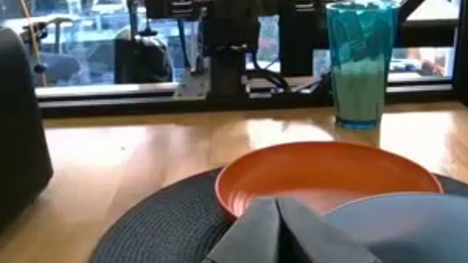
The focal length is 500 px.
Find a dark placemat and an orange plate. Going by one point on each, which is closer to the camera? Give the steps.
Dark placemat: at (139, 249), depth ≈ 41.0 cm
Orange plate: at (322, 179), depth ≈ 51.6 cm
Depths: 41.0 < 51.6
Closer to the camera: dark placemat
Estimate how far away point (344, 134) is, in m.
0.65
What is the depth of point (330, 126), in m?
0.67
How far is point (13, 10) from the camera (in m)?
3.16
